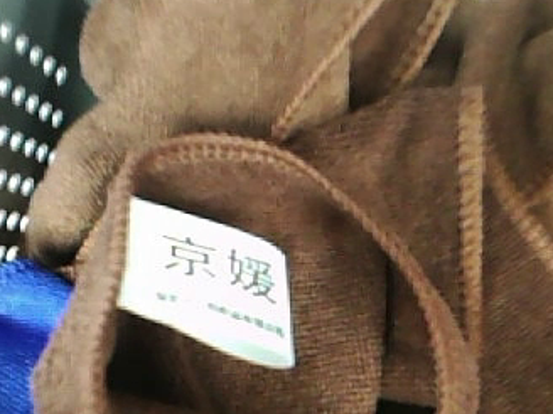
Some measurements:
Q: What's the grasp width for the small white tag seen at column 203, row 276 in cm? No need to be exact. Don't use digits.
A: three centimetres
